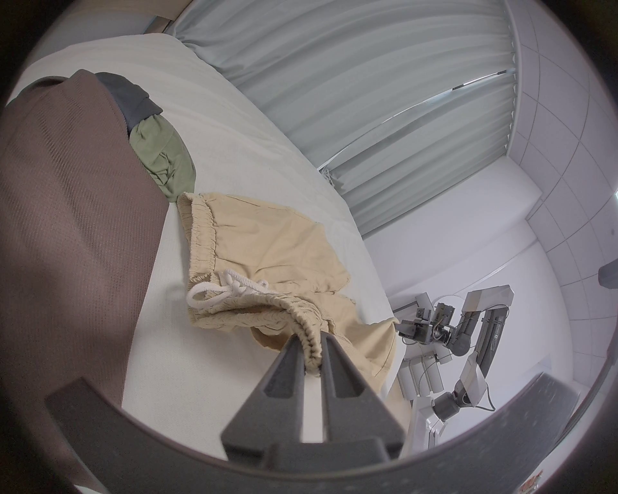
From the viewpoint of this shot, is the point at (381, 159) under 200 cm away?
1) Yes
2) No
1) Yes
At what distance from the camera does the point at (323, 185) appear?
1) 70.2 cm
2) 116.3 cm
2) 116.3 cm
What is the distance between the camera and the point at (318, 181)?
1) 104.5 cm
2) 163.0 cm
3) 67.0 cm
1) 104.5 cm
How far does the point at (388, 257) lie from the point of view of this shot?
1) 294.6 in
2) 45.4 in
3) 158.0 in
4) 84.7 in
4) 84.7 in
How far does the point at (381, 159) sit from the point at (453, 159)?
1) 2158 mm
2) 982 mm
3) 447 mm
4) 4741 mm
2) 982 mm
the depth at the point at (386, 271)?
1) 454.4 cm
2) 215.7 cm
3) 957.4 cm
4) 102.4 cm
2) 215.7 cm
